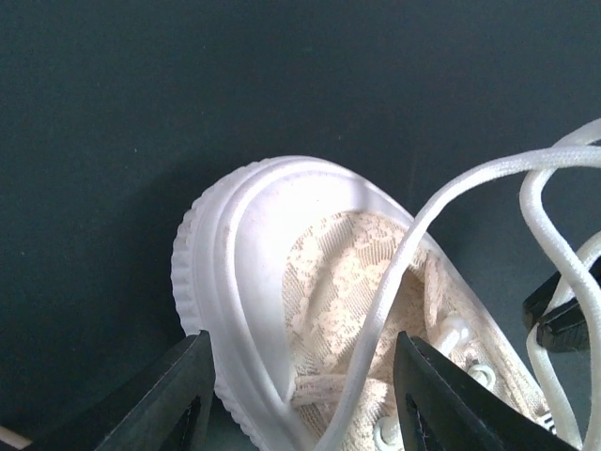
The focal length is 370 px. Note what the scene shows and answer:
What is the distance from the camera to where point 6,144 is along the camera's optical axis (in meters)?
0.13

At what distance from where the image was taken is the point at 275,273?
0.338ft

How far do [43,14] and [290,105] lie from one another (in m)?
0.11

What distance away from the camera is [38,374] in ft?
0.38

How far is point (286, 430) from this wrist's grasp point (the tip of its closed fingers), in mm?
22

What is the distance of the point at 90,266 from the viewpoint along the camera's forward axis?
13.1cm

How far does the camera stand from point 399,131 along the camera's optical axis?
21.1cm

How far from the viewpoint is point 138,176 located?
0.485 feet

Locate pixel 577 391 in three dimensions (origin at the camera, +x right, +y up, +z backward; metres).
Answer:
(0.151, -0.089, -0.198)

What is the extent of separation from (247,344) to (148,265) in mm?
61

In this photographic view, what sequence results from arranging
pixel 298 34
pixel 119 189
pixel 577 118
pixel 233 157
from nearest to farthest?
1. pixel 119 189
2. pixel 233 157
3. pixel 298 34
4. pixel 577 118

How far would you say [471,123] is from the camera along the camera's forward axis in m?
0.24

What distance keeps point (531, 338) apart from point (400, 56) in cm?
18.7

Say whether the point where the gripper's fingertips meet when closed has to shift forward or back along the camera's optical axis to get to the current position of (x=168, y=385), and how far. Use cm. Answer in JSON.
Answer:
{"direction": "back", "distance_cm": 3.0}

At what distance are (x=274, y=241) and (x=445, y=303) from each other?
6.5cm

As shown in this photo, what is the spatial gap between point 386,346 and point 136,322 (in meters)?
0.09

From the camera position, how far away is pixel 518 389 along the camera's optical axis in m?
0.12

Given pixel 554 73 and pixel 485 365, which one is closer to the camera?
pixel 485 365

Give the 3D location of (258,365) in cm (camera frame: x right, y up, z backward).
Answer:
(-1.1, -3.6, -9.8)

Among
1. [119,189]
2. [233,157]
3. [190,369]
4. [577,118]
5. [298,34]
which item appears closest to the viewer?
[190,369]

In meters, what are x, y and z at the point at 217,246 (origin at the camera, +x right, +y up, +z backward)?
(-0.024, -0.005, -0.105)

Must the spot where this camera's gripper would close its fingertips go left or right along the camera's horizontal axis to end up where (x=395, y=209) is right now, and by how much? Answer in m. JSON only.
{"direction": "right", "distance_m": 0.033}

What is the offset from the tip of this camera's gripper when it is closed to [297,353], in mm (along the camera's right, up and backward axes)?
(-2, -1, -6)

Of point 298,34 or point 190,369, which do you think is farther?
point 298,34

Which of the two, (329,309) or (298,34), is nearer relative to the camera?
(329,309)

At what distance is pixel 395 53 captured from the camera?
232mm
